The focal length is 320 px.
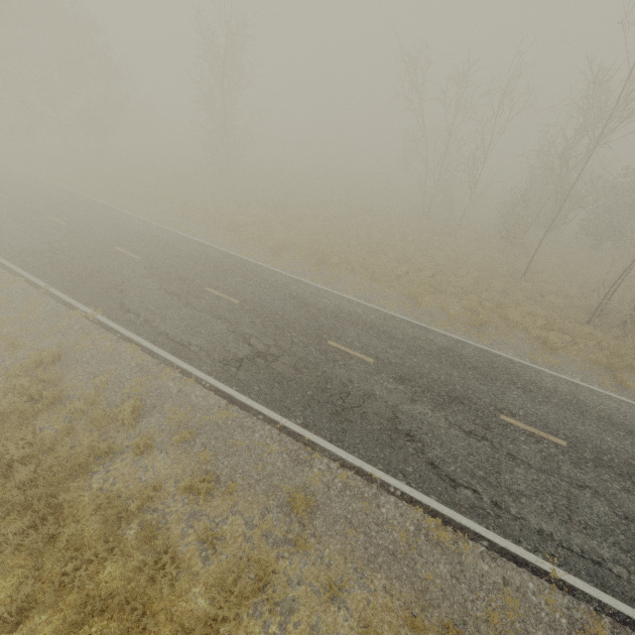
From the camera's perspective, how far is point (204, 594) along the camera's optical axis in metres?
5.71

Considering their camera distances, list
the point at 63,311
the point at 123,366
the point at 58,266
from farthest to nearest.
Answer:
the point at 58,266, the point at 63,311, the point at 123,366

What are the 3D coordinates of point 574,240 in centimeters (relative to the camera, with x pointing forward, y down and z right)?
(2656, -643, 2154)

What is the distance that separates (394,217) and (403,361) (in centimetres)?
1776

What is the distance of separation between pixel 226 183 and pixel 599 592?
31931 millimetres

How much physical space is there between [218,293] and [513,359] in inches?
470

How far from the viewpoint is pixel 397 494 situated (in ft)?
24.4

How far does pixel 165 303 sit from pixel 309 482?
8639 millimetres

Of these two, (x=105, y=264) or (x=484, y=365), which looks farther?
(x=105, y=264)

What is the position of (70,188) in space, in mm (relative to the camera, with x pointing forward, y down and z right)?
(21641, -8825, -16805)

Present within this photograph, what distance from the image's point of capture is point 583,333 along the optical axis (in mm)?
14594

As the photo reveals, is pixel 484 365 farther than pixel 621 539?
Yes

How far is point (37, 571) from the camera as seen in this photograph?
5.57 m

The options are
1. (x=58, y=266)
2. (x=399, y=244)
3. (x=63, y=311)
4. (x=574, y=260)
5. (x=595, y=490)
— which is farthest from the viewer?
(x=574, y=260)

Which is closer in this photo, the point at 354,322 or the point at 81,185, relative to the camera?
the point at 354,322

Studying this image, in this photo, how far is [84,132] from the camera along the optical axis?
28.2 m

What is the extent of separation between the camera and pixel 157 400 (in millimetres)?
8867

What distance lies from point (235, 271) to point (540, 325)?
1440 cm

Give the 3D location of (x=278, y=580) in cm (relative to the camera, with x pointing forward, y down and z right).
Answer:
(594, 493, -73)

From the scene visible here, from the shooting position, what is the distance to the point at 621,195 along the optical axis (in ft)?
79.9

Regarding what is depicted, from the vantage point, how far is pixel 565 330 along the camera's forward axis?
14797 mm

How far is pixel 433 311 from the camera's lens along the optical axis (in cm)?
1473
